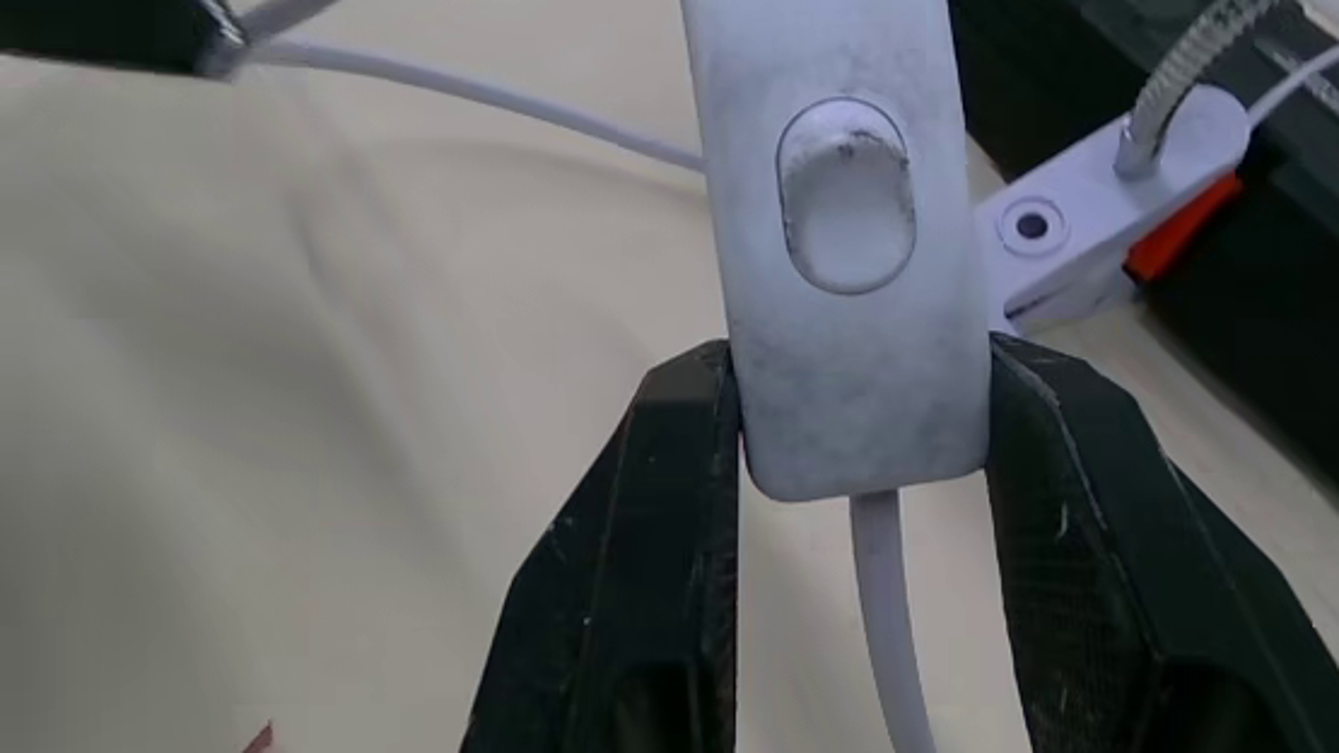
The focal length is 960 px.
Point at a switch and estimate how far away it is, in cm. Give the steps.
Location: (845, 170)
Endpoints: (835, 99), (858, 293)
Apparent size = sqrt((858 - 835)^2 + (293 - 99)^2) = 195 px
Real size: about 1.8 cm
Depth = focal length * real size / apparent size = 960 * 1.8 / 195 = 8.9 cm
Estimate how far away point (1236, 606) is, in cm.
6.1
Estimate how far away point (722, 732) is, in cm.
6.4
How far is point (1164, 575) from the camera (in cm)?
6.2
